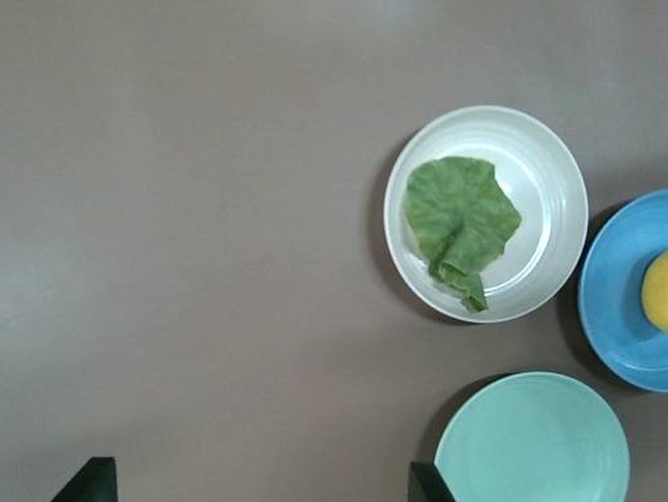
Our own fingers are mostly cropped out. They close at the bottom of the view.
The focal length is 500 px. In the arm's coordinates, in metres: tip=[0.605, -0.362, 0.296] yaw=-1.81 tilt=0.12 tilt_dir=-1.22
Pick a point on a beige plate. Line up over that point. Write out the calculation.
Beige plate: pixel (545, 188)
Spot straight below the gripper: (252, 358)
Error right in the image: about 0.282 m
Error up in the image: about 0.155 m
Image right, in the arm's axes = (cos(yaw), sin(yaw)) = (cos(-1.81), sin(-1.81)) = (-0.237, -0.972)
Image up, in the arm's axes = (-sin(yaw), cos(yaw)) = (0.972, -0.237)
Move = error right * image right + error up * image up = 0.282 * (-0.237, -0.972) + 0.155 * (0.972, -0.237) = (0.084, -0.311) m
New position = tip + move = (0.605, -0.362) + (0.084, -0.311) = (0.689, -0.673) m
Length of the move = sqrt(0.084^2 + (-0.311)^2) = 0.322 m
Lined up to begin with (within 0.02 m)? 0.322 >= 0.02, so no
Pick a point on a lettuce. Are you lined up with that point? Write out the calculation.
Lettuce: pixel (458, 220)
Spot straight below the gripper: (252, 358)
Error right in the image: about 0.193 m
Error up in the image: about 0.124 m
Image right, in the arm's axes = (cos(yaw), sin(yaw)) = (cos(-1.81), sin(-1.81)) = (-0.237, -0.972)
Image up, in the arm's axes = (-sin(yaw), cos(yaw)) = (0.972, -0.237)
Move = error right * image right + error up * image up = 0.193 * (-0.237, -0.972) + 0.124 * (0.972, -0.237) = (0.075, -0.217) m
New position = tip + move = (0.605, -0.362) + (0.075, -0.217) = (0.680, -0.579) m
Length of the move = sqrt(0.075^2 + (-0.217)^2) = 0.230 m
Lined up (within 0.02 m)? 0.230 >= 0.02, so no
